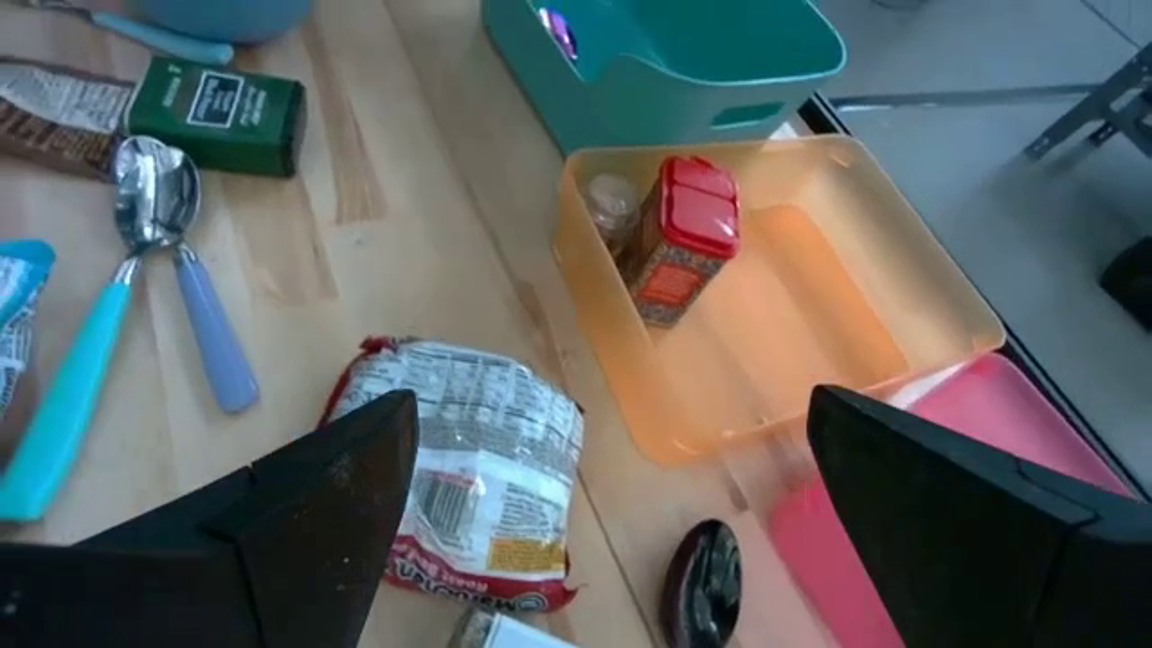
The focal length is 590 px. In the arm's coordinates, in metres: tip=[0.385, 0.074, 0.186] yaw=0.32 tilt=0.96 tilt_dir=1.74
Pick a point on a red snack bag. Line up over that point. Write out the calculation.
Red snack bag: pixel (477, 548)
Spot straight below the gripper: (510, 579)
Gap right in the picture ≈ -0.016 m
Gap up in the picture ≈ 0.010 m
Picture right, in the arm's axes = (cos(yaw), sin(yaw)) = (cos(0.32), sin(0.32)) = (0.949, 0.315)
Picture up, in the arm's axes = (-sin(yaw), cos(yaw)) = (-0.315, 0.949)
Move = gap right * picture right + gap up * picture up = -0.016 * (0.949, 0.315) + 0.010 * (-0.315, 0.949) = (-0.018, 0.004) m
Target = tip + move = (0.385, 0.074) + (-0.018, 0.004) = (0.367, 0.078) m
Length of the move = sqrt((-0.018)^2 + 0.004^2) = 0.018 m
Lined up already (within 0.02 m)? 0.018 < 0.02, so yes
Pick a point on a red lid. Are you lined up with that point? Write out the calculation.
Red lid: pixel (697, 188)
Spot straight below the gripper: (510, 579)
Gap right in the picture ≈ 0.085 m
Gap up in the picture ≈ 0.200 m
Picture right, in the arm's axes = (cos(yaw), sin(yaw)) = (cos(0.32), sin(0.32)) = (0.949, 0.315)
Picture up, in the arm's axes = (-sin(yaw), cos(yaw)) = (-0.315, 0.949)
Move = gap right * picture right + gap up * picture up = 0.085 * (0.949, 0.315) + 0.200 * (-0.315, 0.949) = (0.018, 0.217) m
Target = tip + move = (0.385, 0.074) + (0.018, 0.217) = (0.403, 0.291) m
Length of the move = sqrt(0.018^2 + 0.217^2) = 0.218 m
Lined up (within 0.02 m)? 0.218 >= 0.02, so no
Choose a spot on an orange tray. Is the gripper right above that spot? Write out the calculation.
Orange tray: pixel (841, 305)
Spot straight below the gripper: (510, 579)
Gap right in the picture ≈ 0.241 m
Gap up in the picture ≈ 0.208 m
Picture right, in the arm's axes = (cos(yaw), sin(yaw)) = (cos(0.32), sin(0.32)) = (0.949, 0.315)
Picture up, in the arm's axes = (-sin(yaw), cos(yaw)) = (-0.315, 0.949)
Move = gap right * picture right + gap up * picture up = 0.241 * (0.949, 0.315) + 0.208 * (-0.315, 0.949) = (0.163, 0.273) m
Target = tip + move = (0.385, 0.074) + (0.163, 0.273) = (0.548, 0.347) m
Length of the move = sqrt(0.163^2 + 0.273^2) = 0.318 m
Lined up (within 0.02 m)? 0.318 >= 0.02, so no
